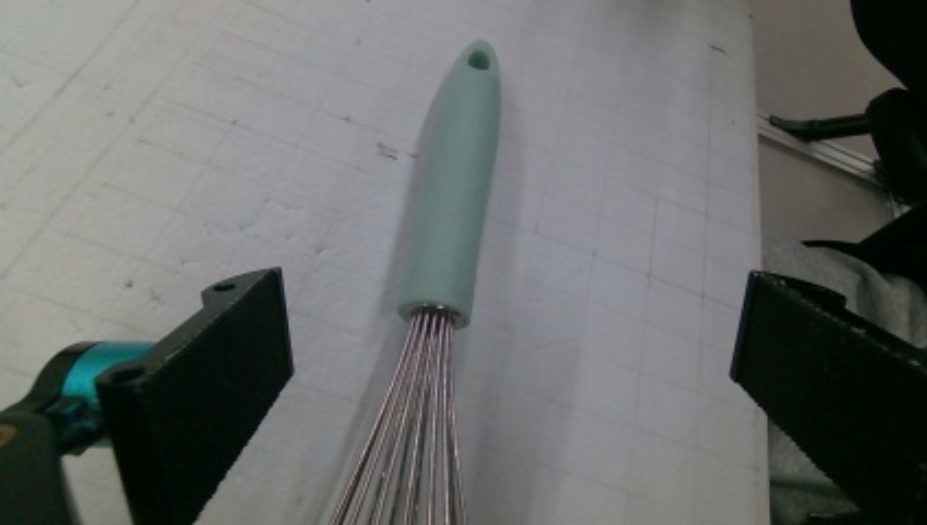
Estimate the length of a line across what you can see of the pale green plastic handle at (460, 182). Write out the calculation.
True size ≈ 2.3 cm
Edges: (421, 177), (488, 187)
Apparent size = √((488 − 421)² + (187 − 177)²) = 68 px
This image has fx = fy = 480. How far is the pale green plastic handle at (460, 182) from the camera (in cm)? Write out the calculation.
Depth = focal length × true size / apparent size = 480 × 2.3 / 68 = 16.2 cm
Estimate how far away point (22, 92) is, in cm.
16.0
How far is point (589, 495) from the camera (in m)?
0.142
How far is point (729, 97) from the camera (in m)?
0.240
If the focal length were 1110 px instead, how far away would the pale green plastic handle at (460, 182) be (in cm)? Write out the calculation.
Depth = focal length × true size / apparent size = 1110 × 2.3 / 68 = 37.5 cm
